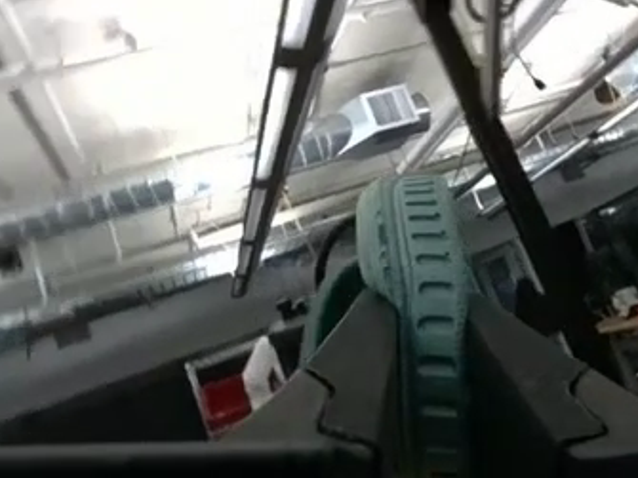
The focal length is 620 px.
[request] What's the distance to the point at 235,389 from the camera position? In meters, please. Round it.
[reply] 4.6 m
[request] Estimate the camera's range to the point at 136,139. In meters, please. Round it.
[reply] 3.8 m
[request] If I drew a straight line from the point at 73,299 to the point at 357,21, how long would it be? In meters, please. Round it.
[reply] 2.9 m
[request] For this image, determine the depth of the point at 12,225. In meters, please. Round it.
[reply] 4.0 m
